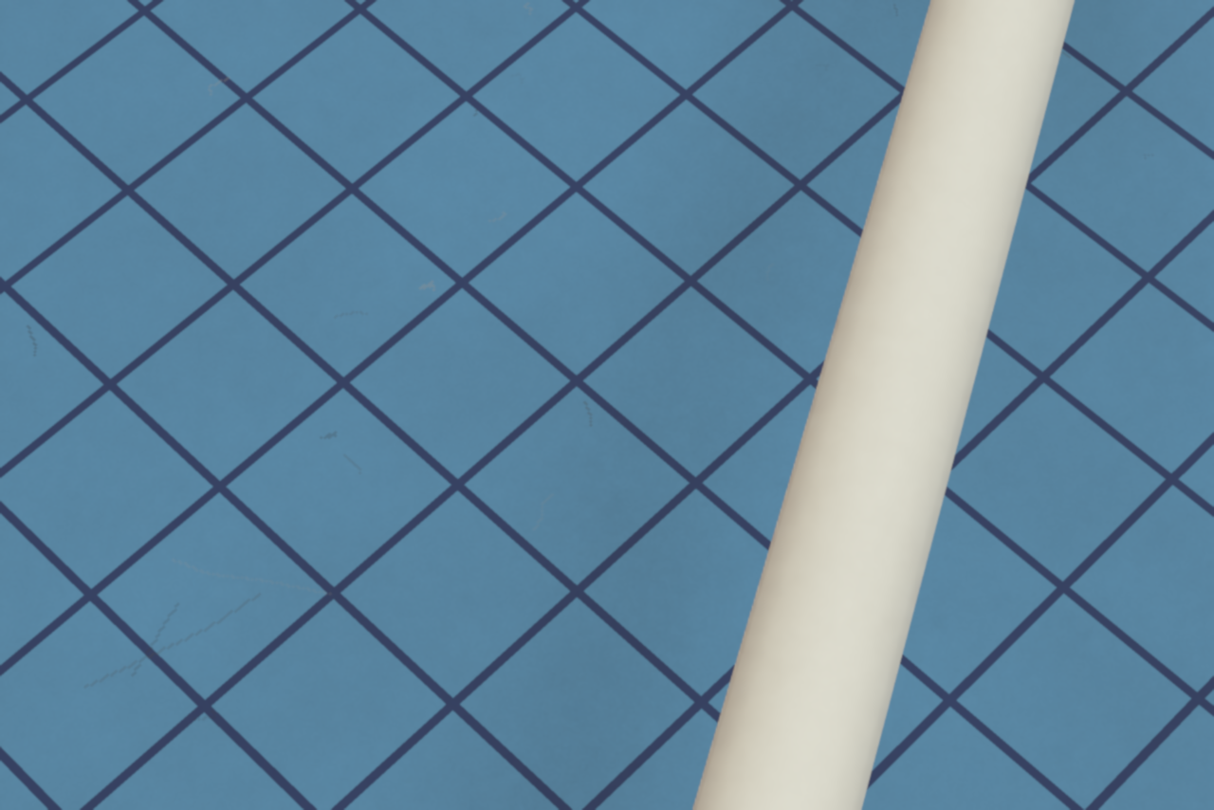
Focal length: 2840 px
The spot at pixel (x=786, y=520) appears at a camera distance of 32.2 centimeters.
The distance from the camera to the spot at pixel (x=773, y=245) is 59.2 centimeters.
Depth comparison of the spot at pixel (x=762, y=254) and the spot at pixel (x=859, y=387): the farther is the spot at pixel (x=762, y=254).
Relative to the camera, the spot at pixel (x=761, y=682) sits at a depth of 30.9 centimeters.
